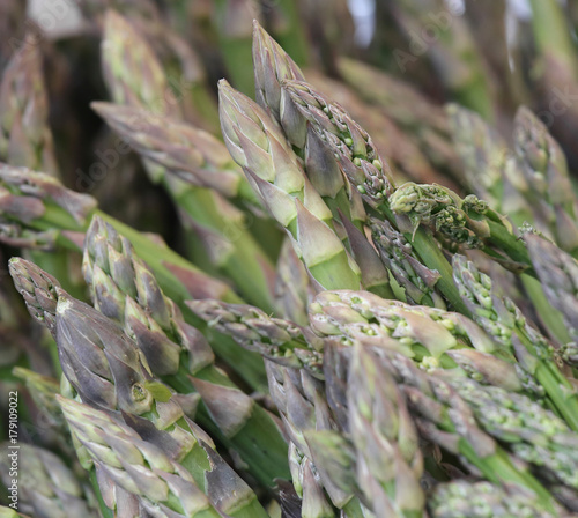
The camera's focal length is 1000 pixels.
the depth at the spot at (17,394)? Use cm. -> 23.5 centimetres
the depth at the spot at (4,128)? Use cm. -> 25.4 centimetres
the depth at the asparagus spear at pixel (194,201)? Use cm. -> 25.5 centimetres
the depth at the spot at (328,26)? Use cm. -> 31.0 centimetres
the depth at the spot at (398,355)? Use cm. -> 16.7 centimetres
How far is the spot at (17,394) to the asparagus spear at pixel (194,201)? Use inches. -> 2.5 inches
